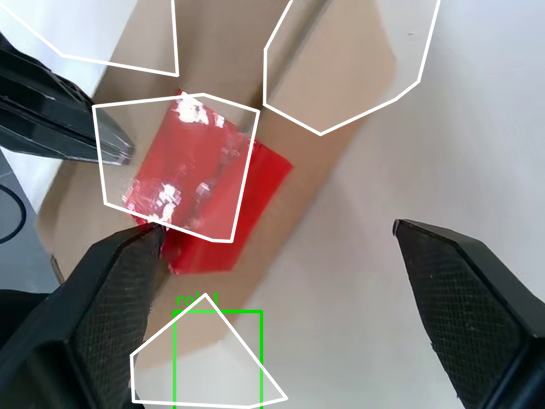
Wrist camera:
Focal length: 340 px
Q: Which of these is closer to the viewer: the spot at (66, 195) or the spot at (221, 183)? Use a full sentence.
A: In the comparison between the spot at (66, 195) and the spot at (221, 183), the closer to the camera is the spot at (221, 183).
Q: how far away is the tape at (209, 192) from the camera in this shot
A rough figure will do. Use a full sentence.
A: In this image, the depth of the tape at (209, 192) is roughly 0.10 metres.
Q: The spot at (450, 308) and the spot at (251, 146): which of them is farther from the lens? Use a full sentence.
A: Of the spot at (450, 308) and the spot at (251, 146), the one sitting further away is the spot at (251, 146).
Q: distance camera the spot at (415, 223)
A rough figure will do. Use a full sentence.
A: By my estimate, the spot at (415, 223) is 0.09 metres from the camera.
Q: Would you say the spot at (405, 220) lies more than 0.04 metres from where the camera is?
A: yes
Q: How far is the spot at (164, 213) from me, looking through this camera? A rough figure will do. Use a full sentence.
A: The spot at (164, 213) sits 0.11 metres from the camera.
